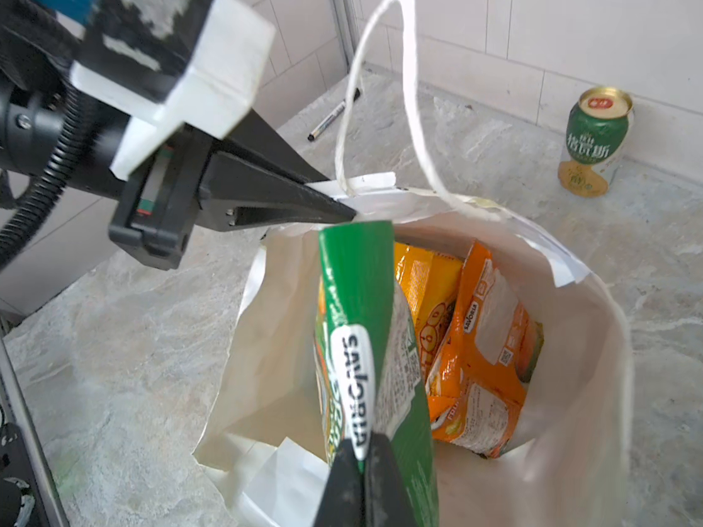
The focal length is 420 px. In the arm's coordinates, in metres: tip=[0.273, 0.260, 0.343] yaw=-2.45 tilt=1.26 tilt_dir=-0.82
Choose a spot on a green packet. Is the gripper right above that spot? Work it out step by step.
Green packet: at (369, 372)
Going straight down, the gripper lands at: (357, 460)
Gap right in the picture ≈ 0.006 m
Gap up in the picture ≈ 0.011 m
Picture right, in the arm's axes = (cos(yaw), sin(yaw)) = (cos(-2.45), sin(-2.45)) = (-0.770, -0.638)
Picture up, in the arm's axes = (-sin(yaw), cos(yaw)) = (0.638, -0.770)
Move = gap right * picture right + gap up * picture up = 0.006 * (-0.770, -0.638) + 0.011 * (0.638, -0.770) = (0.002, -0.012) m
Goal = tip + move = (0.273, 0.260) + (0.002, -0.012) = (0.275, 0.248) m
Length of the move = sqrt(0.002^2 + (-0.012)^2) = 0.012 m
Lined up (within 0.02 m)? 0.012 < 0.02, so yes
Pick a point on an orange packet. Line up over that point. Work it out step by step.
Orange packet: at (491, 345)
Going straight down, the gripper lands at: (357, 460)
Gap right in the picture ≈ 0.069 m
Gap up in the picture ≈ 0.151 m
Picture right, in the arm's axes = (cos(yaw), sin(yaw)) = (cos(-2.45), sin(-2.45)) = (-0.770, -0.638)
Picture up, in the arm's axes = (-sin(yaw), cos(yaw)) = (0.638, -0.770)
Move = gap right * picture right + gap up * picture up = 0.069 * (-0.770, -0.638) + 0.151 * (0.638, -0.770) = (0.043, -0.160) m
Goal = tip + move = (0.273, 0.260) + (0.043, -0.160) = (0.316, 0.100) m
Length of the move = sqrt(0.043^2 + (-0.160)^2) = 0.166 m
Lined up already (within 0.02 m)? 0.166 >= 0.02, so no
